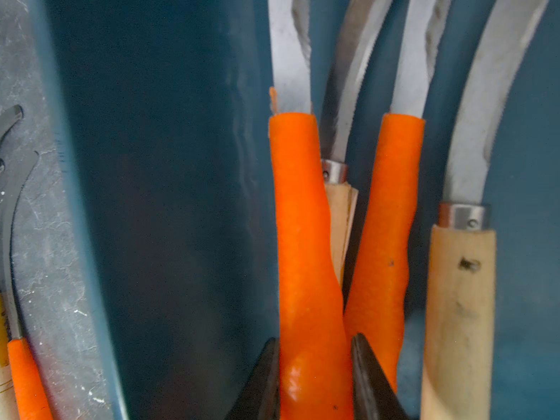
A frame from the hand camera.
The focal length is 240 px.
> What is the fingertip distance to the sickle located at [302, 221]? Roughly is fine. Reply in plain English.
The sickle located at [302, 221] lies roughly 0.05m from the fingertips.
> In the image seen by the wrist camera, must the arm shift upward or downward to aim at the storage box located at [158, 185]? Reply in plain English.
To be aimed dead at the storage box located at [158, 185], I should move in my camera view up.
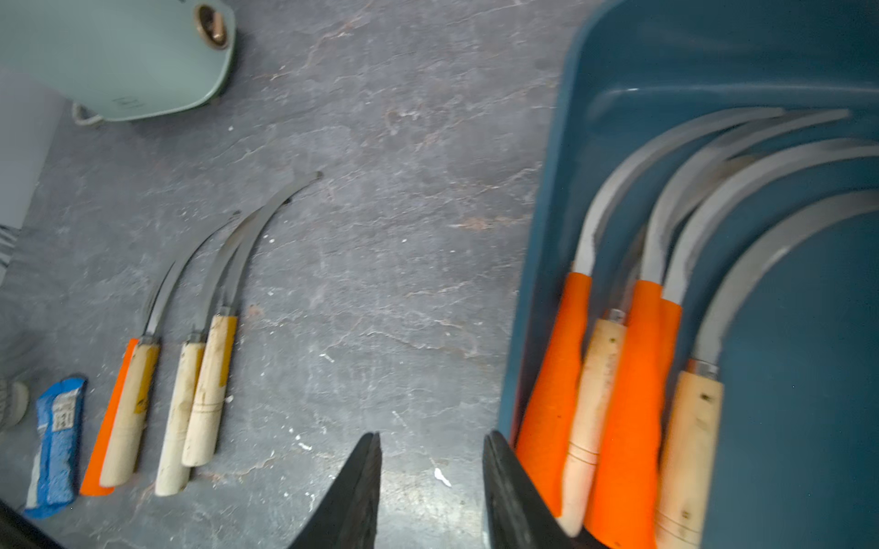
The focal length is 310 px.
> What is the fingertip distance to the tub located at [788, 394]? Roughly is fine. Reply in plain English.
The tub located at [788, 394] lies roughly 0.23m from the fingertips.
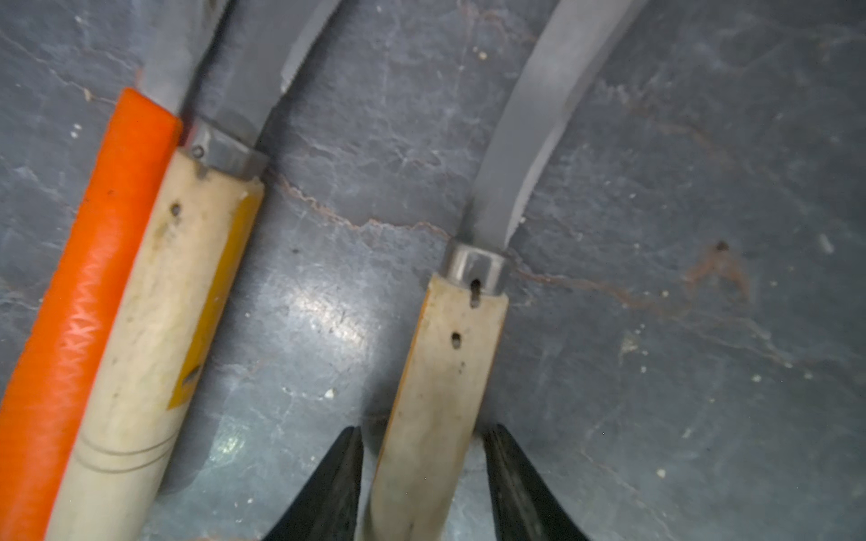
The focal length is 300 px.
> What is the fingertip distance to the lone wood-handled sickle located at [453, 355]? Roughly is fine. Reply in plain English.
The lone wood-handled sickle located at [453, 355] lies roughly 0.04m from the fingertips.
